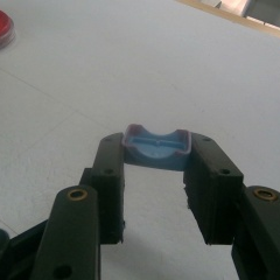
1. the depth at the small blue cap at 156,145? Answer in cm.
It's 8.6 cm away.
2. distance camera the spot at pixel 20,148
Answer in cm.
The depth is 16.4 cm.
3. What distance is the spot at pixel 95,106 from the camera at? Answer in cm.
20.3 cm.
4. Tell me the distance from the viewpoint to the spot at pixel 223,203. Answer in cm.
The depth is 6.7 cm.
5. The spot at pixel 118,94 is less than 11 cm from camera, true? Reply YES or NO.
NO
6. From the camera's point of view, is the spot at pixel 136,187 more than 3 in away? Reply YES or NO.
YES
